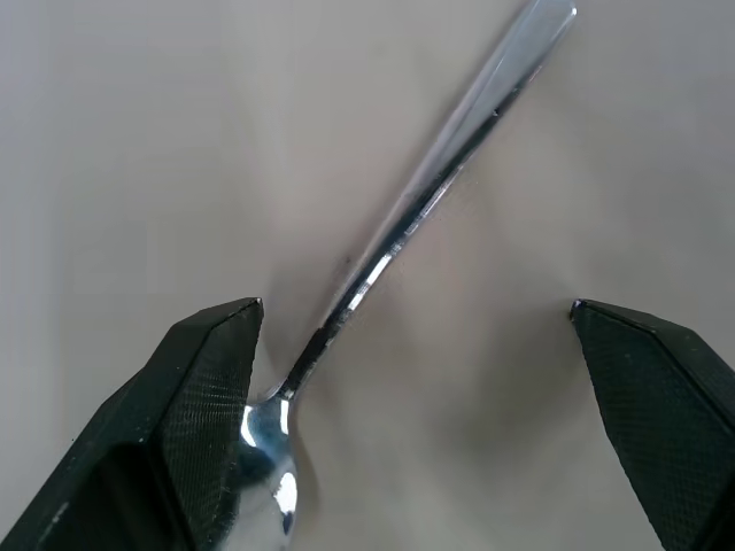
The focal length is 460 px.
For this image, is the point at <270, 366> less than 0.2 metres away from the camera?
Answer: yes
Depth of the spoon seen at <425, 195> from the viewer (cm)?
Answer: 10
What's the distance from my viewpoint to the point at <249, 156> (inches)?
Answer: 4
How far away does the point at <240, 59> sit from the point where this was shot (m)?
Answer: 0.11
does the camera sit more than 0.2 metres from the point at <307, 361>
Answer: no
